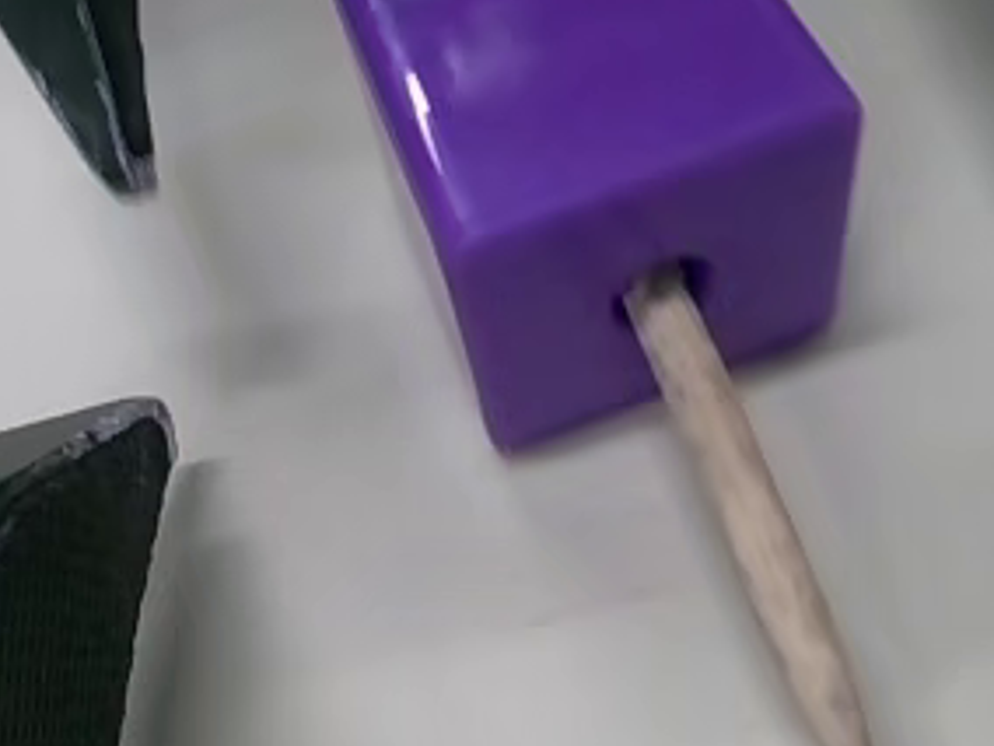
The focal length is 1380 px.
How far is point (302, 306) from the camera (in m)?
0.124
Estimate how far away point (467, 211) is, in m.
0.095
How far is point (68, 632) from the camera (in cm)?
8.1
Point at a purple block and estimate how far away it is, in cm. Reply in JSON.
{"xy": [607, 103], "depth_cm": 9.9}
